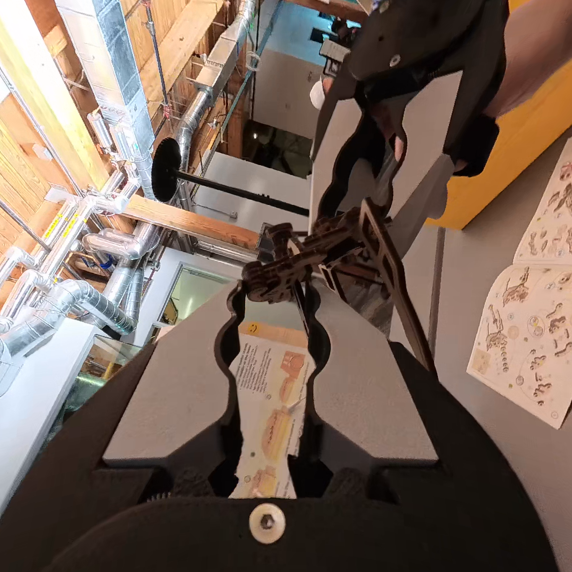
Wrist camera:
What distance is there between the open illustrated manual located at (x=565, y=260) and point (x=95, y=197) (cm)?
335.1 cm.
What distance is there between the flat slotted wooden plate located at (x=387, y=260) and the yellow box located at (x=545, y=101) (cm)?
40.7 cm.
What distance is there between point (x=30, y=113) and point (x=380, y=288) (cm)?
316.5 cm.
